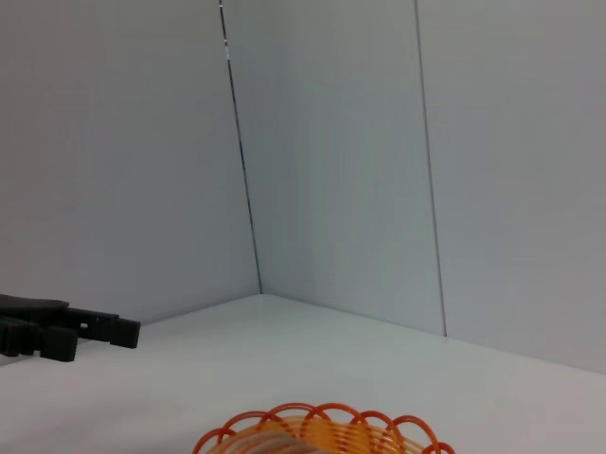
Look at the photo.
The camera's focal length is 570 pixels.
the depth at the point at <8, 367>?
72.1 centimetres

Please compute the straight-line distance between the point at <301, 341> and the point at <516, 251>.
26.8 centimetres

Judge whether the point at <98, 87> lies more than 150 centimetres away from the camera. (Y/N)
N

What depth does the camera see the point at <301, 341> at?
67.0 centimetres

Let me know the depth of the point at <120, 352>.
72.6 centimetres

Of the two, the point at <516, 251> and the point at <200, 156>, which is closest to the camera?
the point at <516, 251>

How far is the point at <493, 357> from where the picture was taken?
55.3 centimetres

